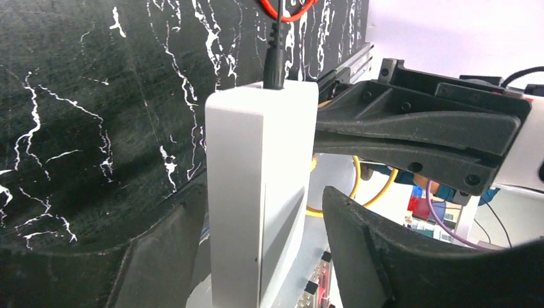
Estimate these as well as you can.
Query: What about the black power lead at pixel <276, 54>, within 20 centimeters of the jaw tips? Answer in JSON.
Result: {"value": true}
